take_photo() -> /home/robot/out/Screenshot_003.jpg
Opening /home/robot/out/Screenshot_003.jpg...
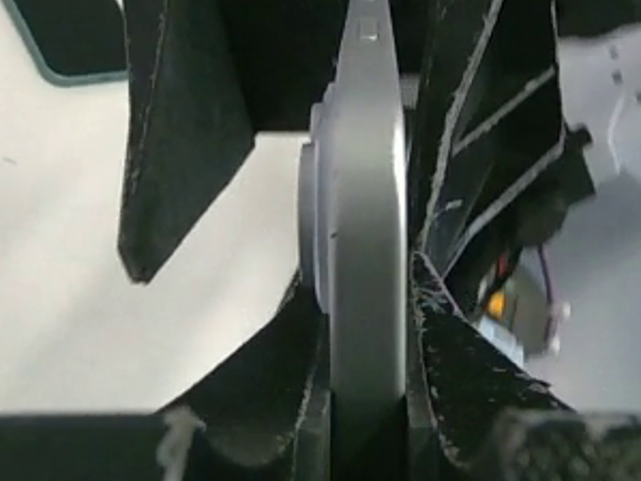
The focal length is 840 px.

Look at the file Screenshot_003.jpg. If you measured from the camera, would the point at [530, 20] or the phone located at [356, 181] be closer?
phone located at [356, 181]

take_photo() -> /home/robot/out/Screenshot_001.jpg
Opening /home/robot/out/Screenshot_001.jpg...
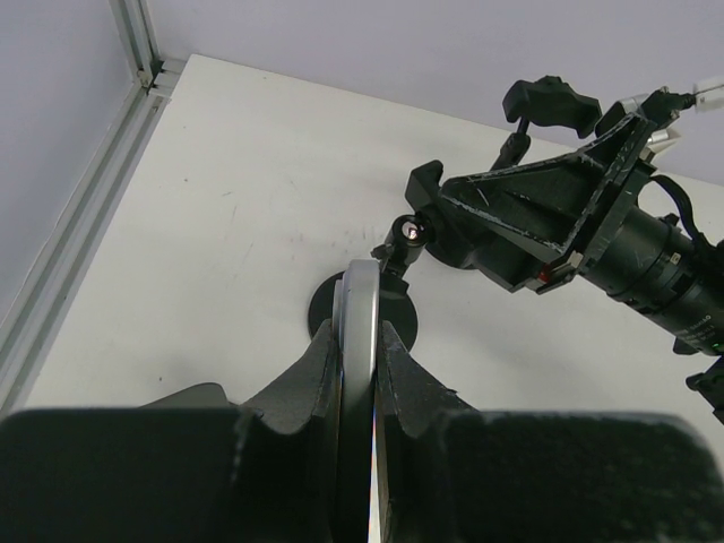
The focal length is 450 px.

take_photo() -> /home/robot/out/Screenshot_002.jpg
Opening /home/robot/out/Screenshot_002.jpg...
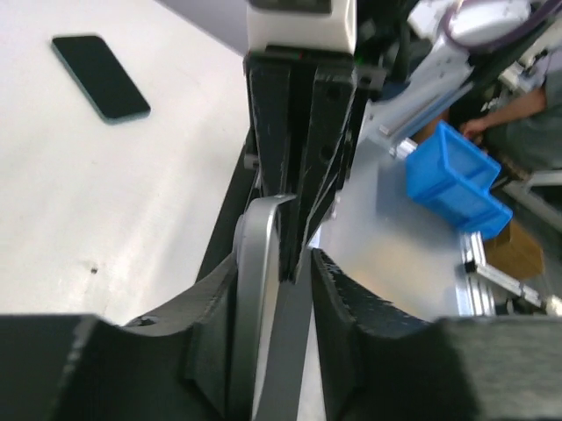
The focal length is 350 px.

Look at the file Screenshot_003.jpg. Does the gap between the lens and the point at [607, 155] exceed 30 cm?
yes

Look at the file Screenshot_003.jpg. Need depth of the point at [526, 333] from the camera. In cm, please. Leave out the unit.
58.0

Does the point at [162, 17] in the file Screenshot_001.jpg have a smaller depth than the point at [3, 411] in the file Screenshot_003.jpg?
no

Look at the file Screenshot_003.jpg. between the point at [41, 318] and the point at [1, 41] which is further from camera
point at [1, 41]

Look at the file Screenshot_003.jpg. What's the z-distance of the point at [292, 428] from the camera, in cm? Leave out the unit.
7.6

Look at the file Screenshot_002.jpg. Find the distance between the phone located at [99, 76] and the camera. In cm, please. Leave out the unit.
47.5

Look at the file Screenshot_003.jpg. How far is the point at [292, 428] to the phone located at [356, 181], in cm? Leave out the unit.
2.8

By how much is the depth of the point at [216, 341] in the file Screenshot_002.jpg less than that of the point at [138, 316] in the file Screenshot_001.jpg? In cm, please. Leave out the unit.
32.8

